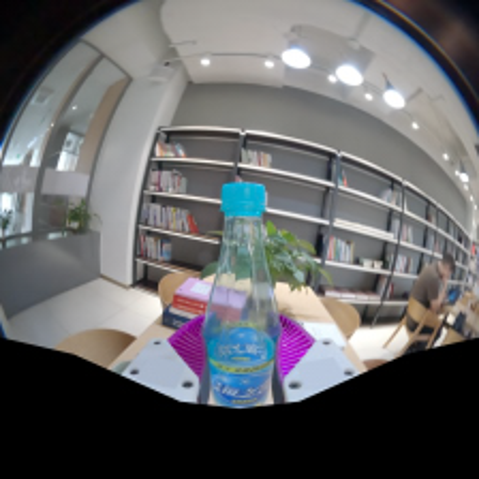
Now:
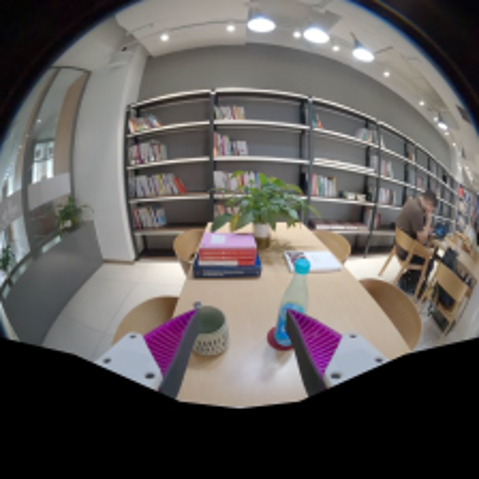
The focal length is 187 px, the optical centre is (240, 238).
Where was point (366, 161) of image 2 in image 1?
[387, 225]
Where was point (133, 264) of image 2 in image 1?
[128, 289]
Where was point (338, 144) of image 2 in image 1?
[362, 206]
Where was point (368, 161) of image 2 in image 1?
[390, 225]
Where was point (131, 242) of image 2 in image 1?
[131, 267]
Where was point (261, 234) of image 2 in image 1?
[258, 293]
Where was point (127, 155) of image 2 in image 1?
[147, 178]
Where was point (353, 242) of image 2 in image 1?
[362, 313]
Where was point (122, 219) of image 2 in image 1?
[127, 241]
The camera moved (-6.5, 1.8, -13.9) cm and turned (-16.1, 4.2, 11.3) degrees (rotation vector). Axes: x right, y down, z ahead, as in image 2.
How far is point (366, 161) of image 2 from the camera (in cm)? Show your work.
Same point in image 1: (387, 225)
Lens distortion: too large to triangulate
Depth by eye ≈ 208.1 cm
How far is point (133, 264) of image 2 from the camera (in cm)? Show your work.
Same point in image 1: (128, 289)
Lens distortion: too large to triangulate
Depth by eye ≈ 215.6 cm
